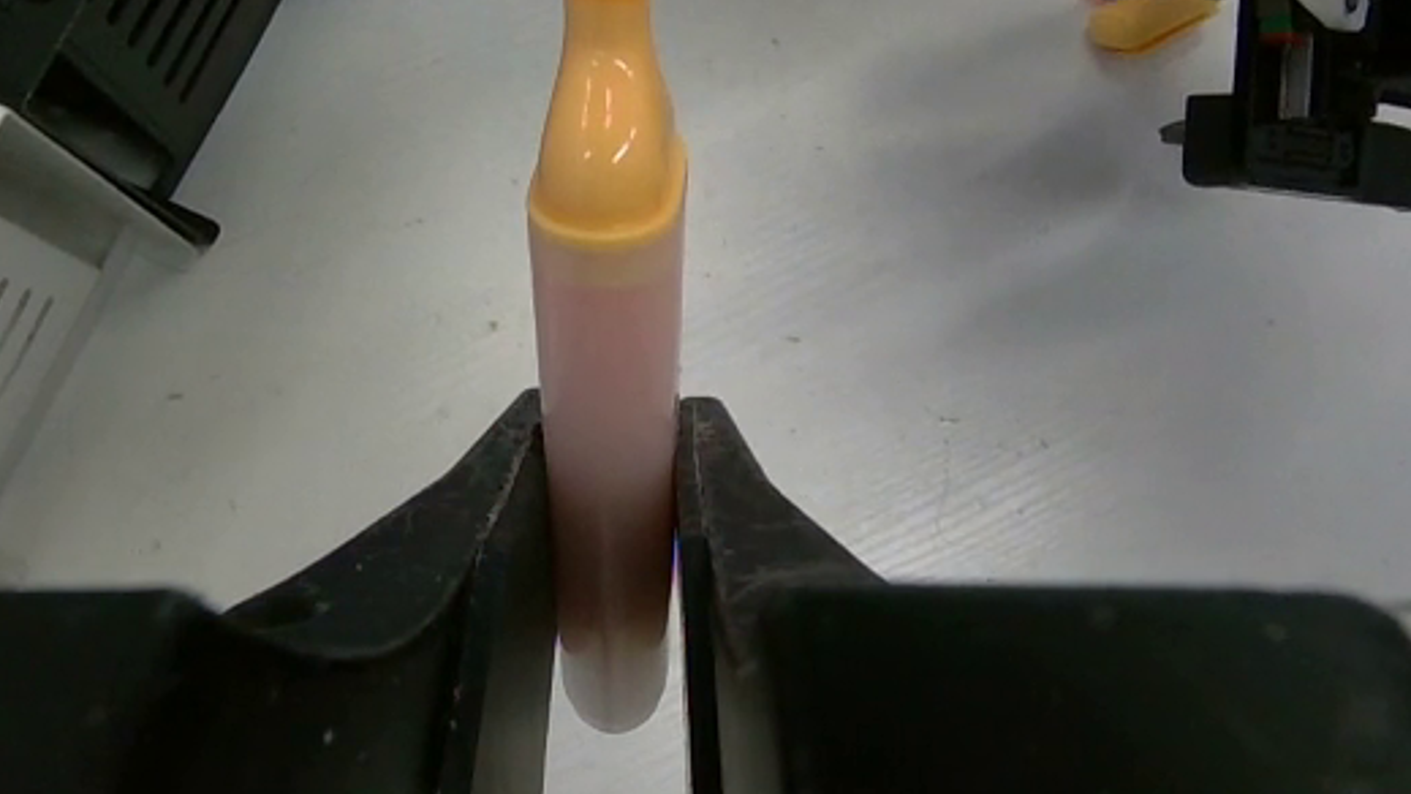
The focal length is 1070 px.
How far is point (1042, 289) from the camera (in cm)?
35.7
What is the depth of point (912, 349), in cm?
34.8
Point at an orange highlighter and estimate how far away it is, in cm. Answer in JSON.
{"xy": [613, 159], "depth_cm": 9.4}
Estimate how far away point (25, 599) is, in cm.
3.5
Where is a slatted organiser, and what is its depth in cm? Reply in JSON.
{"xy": [134, 23], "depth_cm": 24.0}
